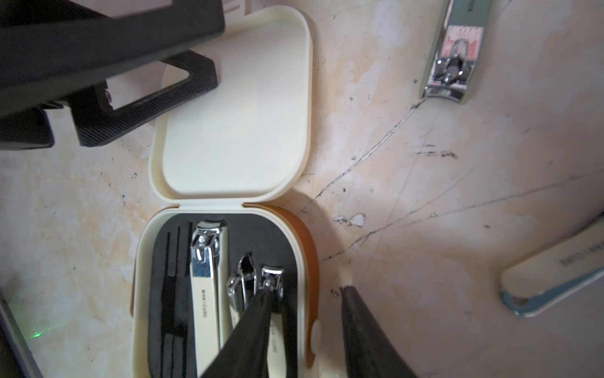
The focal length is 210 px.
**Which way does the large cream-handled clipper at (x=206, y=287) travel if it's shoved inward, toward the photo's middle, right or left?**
Right

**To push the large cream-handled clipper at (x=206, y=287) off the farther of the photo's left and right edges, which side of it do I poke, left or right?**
Left

